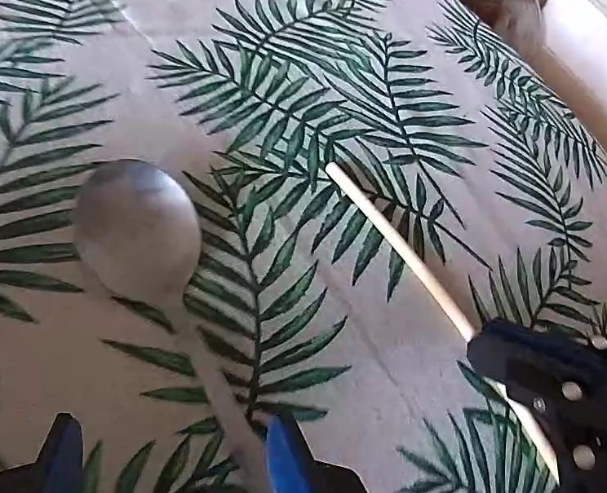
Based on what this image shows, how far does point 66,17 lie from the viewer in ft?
0.765

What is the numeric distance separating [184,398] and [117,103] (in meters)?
0.133

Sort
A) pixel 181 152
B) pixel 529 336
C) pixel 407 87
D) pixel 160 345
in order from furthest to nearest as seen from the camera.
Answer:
pixel 407 87
pixel 181 152
pixel 529 336
pixel 160 345

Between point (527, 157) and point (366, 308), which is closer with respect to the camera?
point (366, 308)

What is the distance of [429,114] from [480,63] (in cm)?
10.6

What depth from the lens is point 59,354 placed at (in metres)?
0.140

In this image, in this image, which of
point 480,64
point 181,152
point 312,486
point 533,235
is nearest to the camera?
point 312,486

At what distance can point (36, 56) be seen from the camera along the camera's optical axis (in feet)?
0.686

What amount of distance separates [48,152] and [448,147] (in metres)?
0.197

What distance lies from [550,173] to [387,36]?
134mm

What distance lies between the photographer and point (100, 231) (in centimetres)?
15.6

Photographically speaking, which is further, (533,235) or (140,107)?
(533,235)

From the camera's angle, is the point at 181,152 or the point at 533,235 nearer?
the point at 181,152

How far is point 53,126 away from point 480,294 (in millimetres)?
195

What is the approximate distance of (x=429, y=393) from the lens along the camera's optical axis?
0.579 feet

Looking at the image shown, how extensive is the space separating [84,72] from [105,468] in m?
0.178

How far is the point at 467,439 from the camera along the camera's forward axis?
172 mm

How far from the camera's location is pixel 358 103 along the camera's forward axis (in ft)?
0.839

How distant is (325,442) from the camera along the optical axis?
0.505ft

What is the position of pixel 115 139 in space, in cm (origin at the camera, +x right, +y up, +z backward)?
(-7.5, 4.6, -19.4)

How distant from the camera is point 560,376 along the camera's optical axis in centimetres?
15.6

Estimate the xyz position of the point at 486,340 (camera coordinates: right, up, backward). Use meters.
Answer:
(0.072, -0.033, -0.183)

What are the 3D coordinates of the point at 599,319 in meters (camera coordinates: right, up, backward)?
(0.162, -0.032, -0.235)
